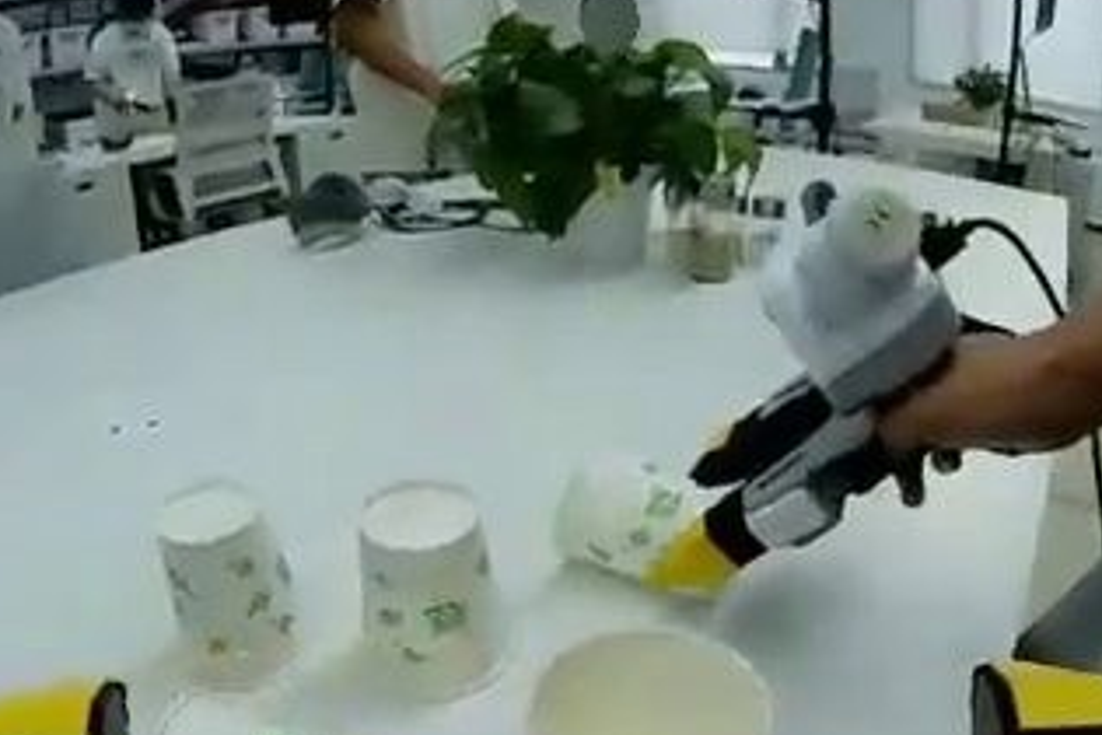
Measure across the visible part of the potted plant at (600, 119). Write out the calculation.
Physical span ≈ 29.3 cm
Edge pixels: (508, 207), (681, 43)
Span in pixels = √((681 − 508)² + (207 − 43)²) = 238 px
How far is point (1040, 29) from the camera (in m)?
2.335
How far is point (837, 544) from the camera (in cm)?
40.8
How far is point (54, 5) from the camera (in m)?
3.855
